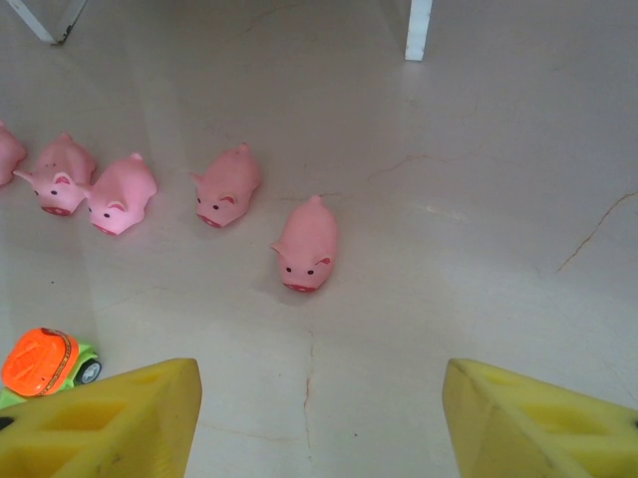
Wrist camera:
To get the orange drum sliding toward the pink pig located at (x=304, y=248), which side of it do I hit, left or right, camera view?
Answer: left
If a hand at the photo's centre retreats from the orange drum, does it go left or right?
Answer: right
